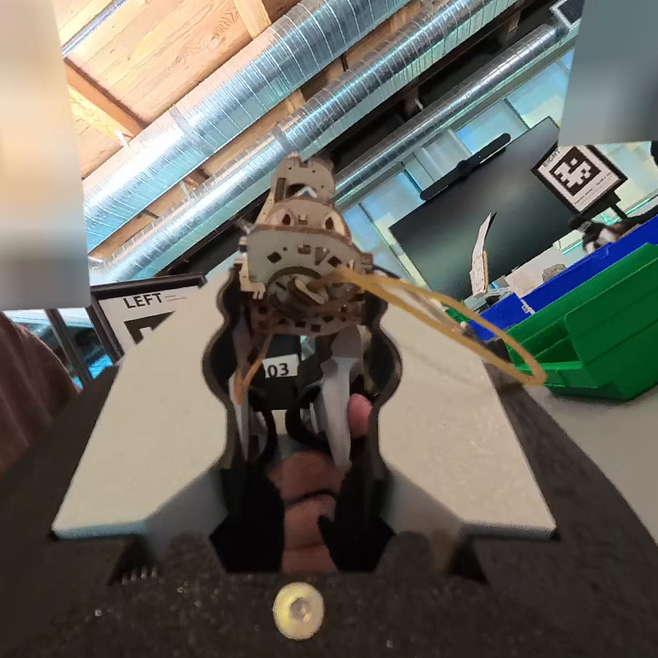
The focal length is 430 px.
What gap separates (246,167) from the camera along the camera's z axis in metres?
3.570

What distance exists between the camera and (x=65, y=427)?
3.00 inches

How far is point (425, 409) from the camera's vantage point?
0.083 metres

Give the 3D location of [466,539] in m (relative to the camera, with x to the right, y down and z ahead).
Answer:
(0.020, 0.031, 0.064)

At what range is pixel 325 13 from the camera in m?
2.682

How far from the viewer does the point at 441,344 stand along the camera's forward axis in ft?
0.329

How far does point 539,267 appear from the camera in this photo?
3.814ft

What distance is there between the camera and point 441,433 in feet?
0.257

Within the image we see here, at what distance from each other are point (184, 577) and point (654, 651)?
56mm

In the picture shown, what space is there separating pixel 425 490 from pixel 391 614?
21 mm

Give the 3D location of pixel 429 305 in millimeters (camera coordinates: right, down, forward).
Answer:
(27, -7, 119)

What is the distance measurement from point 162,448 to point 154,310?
2.248 ft

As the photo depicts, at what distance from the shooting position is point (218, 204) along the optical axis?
367.8 centimetres

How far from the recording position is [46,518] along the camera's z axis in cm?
6.2

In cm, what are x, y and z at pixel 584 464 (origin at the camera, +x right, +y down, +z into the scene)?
(4.3, 2.2, 7.4)
